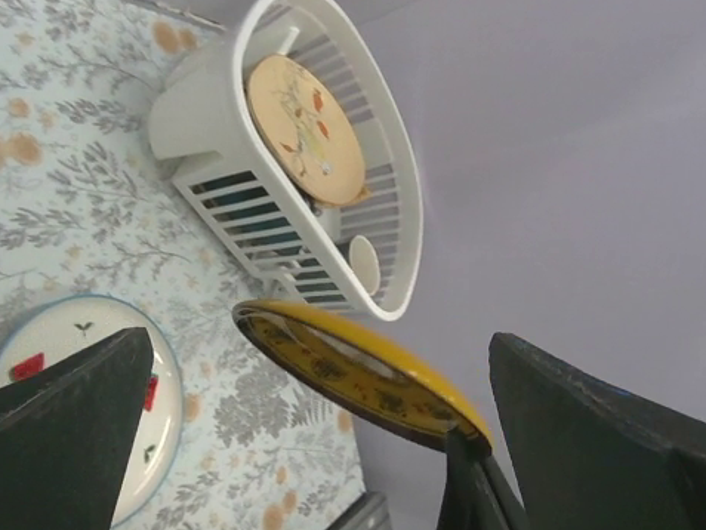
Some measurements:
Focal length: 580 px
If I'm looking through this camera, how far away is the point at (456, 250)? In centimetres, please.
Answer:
about 86 cm
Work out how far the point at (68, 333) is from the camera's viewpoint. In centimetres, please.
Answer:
about 49 cm
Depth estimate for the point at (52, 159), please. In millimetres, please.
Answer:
about 526 mm
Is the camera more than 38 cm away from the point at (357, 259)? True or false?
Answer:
true
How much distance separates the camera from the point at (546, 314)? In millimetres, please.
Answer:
about 804 mm
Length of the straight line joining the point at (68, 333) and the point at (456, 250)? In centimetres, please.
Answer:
about 55 cm
